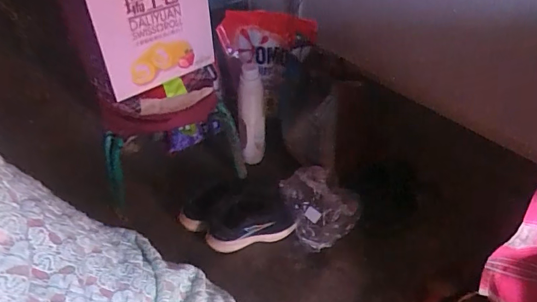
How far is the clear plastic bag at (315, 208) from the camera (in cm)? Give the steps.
Edge pixels: (295, 171), (342, 238)
Real span ≈ 20.6 cm
Span in the image = √((342 − 295)² + (238 − 171)²) = 82 px
Focal length ≈ 420 px
Depth = focal length × real span ÷ span in the image = 420 × 20.6 ÷ 82 = 105.5 cm
